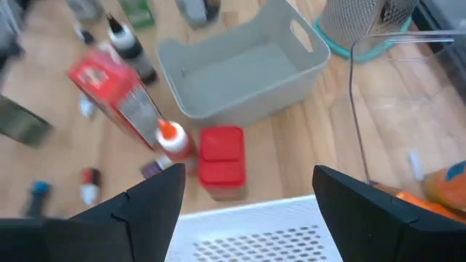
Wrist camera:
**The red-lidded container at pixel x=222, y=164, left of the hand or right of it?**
left

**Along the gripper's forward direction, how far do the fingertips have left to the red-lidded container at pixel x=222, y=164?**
~11 cm

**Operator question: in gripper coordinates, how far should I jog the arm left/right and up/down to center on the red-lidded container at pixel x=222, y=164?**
left: 2 cm and down: 6 cm

